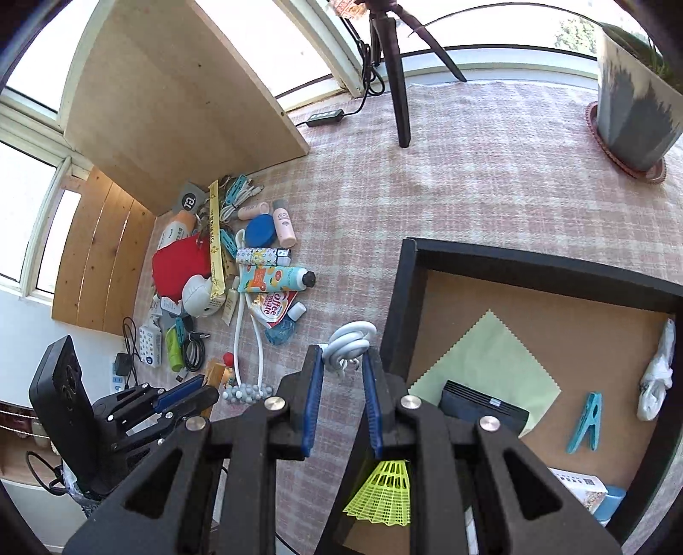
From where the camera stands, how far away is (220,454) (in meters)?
0.065

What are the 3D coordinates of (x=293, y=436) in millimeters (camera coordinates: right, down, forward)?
(-15, 46, 70)

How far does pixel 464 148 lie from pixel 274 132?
0.250m

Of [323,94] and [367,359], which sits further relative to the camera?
[323,94]

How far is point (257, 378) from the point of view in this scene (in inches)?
11.77

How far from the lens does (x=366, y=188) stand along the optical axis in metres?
0.289

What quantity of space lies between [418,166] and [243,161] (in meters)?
0.282

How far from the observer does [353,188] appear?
295 millimetres

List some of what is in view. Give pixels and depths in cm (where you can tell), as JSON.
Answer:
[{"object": "blue clothespin", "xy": [587, 422]}, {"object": "green cloth", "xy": [486, 362], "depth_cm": 18.8}, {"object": "black pouch", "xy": [482, 408], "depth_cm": 17.2}, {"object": "yellow shuttlecock", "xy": [383, 495], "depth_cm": 15.0}, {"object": "coiled white cable", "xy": [347, 342]}]

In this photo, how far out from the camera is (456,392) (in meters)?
0.187

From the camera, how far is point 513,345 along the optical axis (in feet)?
0.591

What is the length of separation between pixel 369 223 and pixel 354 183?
0.061 m

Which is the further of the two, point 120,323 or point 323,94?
point 120,323

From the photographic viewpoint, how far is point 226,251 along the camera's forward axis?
368mm

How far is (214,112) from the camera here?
0.285m

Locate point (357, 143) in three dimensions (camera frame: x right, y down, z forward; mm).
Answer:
(20, -186, 311)

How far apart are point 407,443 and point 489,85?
1.320ft

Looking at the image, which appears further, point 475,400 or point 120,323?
point 120,323
